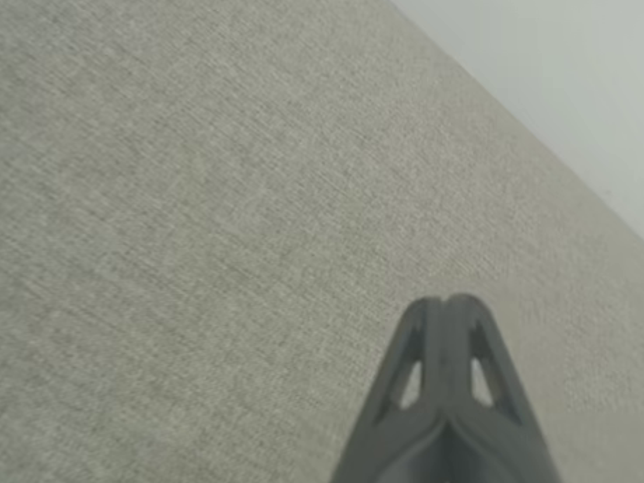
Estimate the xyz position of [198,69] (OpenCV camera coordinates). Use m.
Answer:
(-0.043, -0.062, 0.265)

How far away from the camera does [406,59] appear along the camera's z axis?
1.224 feet

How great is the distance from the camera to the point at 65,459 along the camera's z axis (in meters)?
0.168

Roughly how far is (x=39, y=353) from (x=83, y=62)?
100mm

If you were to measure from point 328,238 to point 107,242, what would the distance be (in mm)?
77

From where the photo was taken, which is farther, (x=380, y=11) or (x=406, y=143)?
(x=380, y=11)

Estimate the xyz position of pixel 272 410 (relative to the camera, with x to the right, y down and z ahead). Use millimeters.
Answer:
(-13, 48, 201)

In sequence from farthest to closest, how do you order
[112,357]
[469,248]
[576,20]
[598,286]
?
[576,20], [598,286], [469,248], [112,357]

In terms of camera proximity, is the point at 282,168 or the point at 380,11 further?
the point at 380,11

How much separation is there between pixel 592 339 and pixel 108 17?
0.801 ft

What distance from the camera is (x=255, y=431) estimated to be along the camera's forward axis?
0.194 m

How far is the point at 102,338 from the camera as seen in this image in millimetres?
187

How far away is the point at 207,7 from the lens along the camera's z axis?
29.1 cm

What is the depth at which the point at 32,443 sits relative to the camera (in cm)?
16.6

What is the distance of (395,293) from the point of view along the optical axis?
0.256 m

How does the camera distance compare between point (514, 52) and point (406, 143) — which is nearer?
point (406, 143)

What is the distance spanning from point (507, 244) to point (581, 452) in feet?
0.342

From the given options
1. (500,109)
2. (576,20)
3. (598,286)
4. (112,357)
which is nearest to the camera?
(112,357)

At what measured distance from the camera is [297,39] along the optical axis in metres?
0.317

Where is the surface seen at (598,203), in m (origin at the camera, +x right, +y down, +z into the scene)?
(0.178, -0.026, 0.424)

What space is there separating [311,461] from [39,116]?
123mm

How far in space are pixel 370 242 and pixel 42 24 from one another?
12.6 cm

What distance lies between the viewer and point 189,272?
0.212 metres
